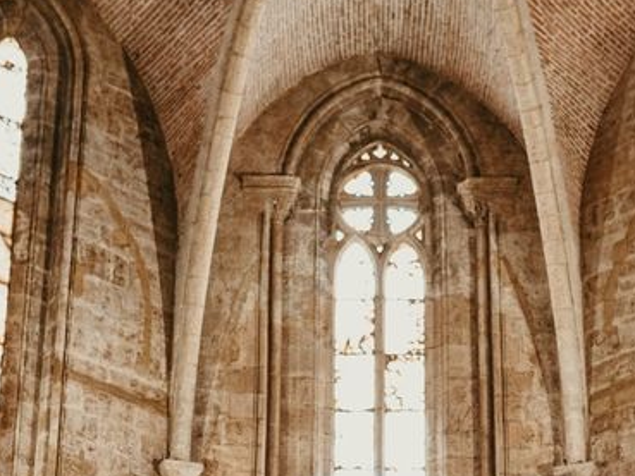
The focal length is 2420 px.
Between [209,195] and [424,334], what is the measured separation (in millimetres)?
2034

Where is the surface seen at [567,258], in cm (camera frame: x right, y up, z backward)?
(191, -16, -1846)

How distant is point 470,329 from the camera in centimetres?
1888

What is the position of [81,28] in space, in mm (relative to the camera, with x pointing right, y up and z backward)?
(-1825, 1625, -18709)

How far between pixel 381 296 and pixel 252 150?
1620 mm

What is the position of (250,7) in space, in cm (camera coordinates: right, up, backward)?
(-51, 176, -1841)

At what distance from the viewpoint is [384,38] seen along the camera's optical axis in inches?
784

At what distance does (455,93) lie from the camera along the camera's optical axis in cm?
1989

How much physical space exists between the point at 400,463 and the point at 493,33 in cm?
348

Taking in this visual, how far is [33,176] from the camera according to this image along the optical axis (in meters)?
18.1

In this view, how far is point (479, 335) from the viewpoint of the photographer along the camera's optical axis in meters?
18.8

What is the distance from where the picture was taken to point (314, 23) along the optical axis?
1953 centimetres

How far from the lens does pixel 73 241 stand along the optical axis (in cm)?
1800

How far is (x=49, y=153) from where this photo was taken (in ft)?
59.8

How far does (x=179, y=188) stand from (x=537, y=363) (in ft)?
10.2

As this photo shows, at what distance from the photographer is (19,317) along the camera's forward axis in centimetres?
1754

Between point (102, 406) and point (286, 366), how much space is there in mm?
1692

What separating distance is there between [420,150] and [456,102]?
50cm
